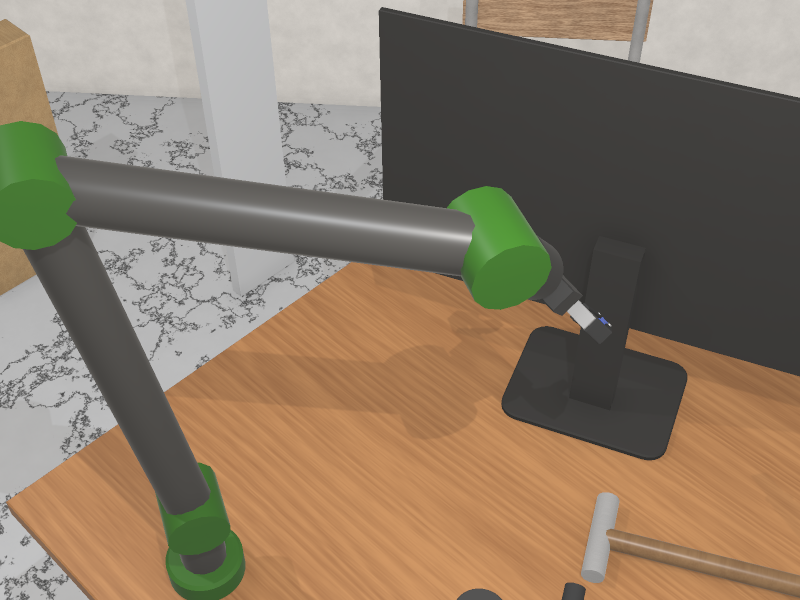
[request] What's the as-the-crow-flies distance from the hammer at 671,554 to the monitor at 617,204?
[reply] 41cm
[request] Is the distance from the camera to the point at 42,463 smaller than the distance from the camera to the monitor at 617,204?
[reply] Nope
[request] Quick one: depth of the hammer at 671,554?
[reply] 129cm
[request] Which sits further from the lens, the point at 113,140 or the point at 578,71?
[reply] The point at 113,140
